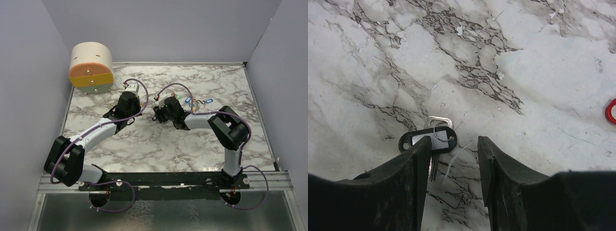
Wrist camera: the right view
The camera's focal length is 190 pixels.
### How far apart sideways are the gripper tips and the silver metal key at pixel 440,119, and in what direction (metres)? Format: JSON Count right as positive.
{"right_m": -0.012}

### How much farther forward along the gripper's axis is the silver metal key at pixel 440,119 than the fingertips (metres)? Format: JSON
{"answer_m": 0.020}

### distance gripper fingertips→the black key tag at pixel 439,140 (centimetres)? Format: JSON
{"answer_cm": 1.5}

